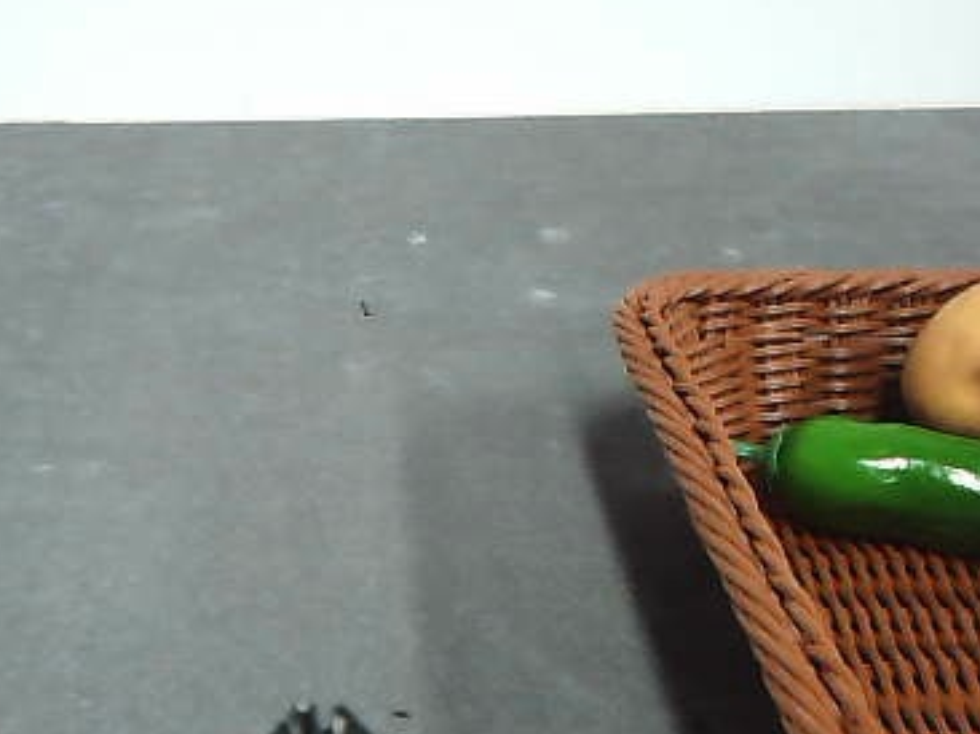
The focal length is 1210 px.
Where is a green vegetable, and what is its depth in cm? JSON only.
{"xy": [879, 480], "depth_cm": 33.7}
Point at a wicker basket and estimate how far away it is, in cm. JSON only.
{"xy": [970, 703], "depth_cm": 29.5}
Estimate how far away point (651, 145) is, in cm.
70.0
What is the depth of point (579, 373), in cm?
46.5
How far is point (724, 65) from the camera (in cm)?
74.4
